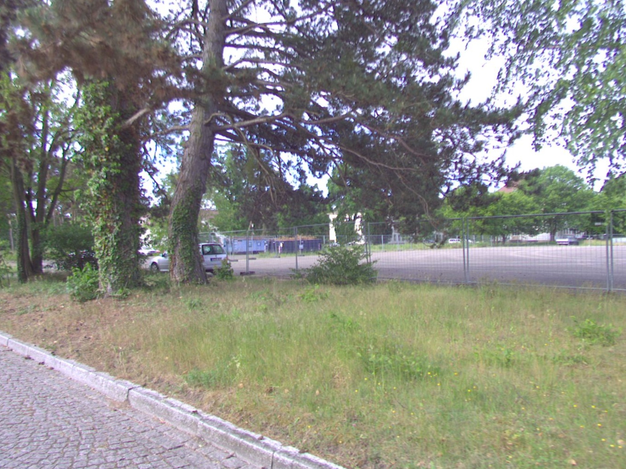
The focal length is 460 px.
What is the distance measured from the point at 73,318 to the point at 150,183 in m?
3.77

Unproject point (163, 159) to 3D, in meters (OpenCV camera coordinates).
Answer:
(-5.64, -2.75, 17.39)

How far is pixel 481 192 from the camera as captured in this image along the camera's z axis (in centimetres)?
1035

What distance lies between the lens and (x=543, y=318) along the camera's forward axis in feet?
23.2

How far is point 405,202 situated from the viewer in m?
11.7

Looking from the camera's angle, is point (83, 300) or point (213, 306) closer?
point (213, 306)

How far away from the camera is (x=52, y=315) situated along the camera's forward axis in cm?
879

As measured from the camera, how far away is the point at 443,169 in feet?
33.9

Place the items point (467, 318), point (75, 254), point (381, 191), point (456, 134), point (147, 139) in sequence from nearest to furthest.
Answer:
point (467, 318), point (456, 134), point (147, 139), point (381, 191), point (75, 254)

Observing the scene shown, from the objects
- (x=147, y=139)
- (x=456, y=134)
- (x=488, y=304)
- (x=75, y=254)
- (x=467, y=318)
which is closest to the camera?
(x=467, y=318)

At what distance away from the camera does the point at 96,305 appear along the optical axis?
353 inches

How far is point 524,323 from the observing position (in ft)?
22.1

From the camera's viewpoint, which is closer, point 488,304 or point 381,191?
point 488,304

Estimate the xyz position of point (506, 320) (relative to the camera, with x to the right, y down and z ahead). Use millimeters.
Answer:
(2944, 1273, 7040)

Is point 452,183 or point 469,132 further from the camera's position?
point 452,183

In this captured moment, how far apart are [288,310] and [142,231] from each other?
14.2 ft

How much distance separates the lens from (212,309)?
8.23 metres

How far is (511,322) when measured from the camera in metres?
6.88

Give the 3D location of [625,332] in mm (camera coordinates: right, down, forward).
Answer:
(3967, 1214, 5873)

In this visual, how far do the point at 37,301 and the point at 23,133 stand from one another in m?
4.79

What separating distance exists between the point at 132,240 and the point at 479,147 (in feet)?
23.8

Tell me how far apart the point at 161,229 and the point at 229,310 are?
37.0ft

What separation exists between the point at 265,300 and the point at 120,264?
3.29 m
